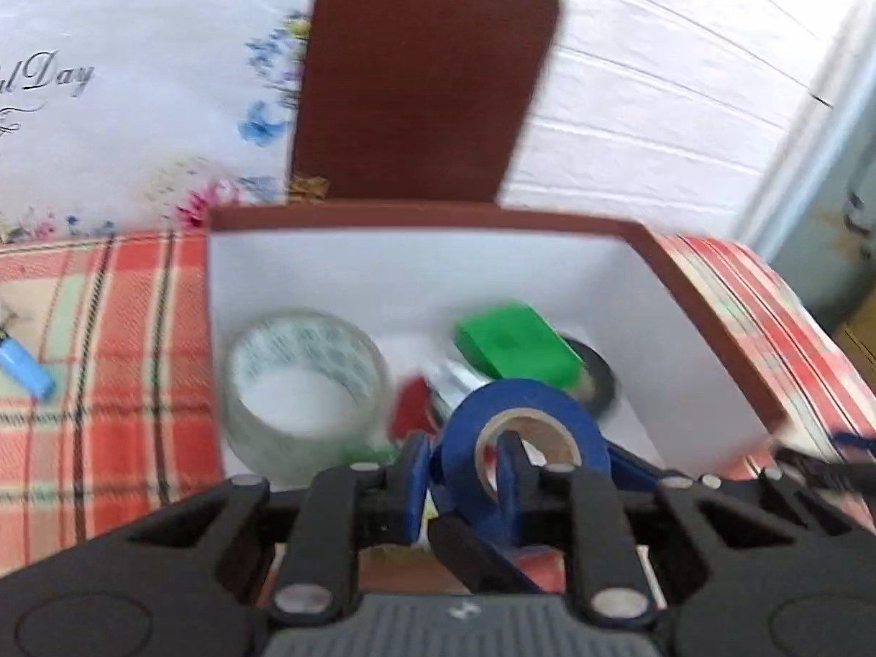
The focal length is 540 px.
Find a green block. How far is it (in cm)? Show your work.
Position in the image: (511, 339)
Endpoints: (455, 331), (573, 351)
Apparent size = √((573 − 455)² + (351 − 331)²) = 120 px
True size ≈ 7.7 cm
Depth = focal length × true size ÷ apparent size = 540 × 7.7 ÷ 120 = 34.6 cm
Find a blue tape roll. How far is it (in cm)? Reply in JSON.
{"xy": [495, 404], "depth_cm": 15.5}
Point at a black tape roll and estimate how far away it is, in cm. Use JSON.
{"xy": [595, 391], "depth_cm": 35.1}
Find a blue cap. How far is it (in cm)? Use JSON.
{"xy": [16, 361], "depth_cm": 22.4}
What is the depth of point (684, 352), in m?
0.324
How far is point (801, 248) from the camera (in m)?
0.858
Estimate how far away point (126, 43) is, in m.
0.270
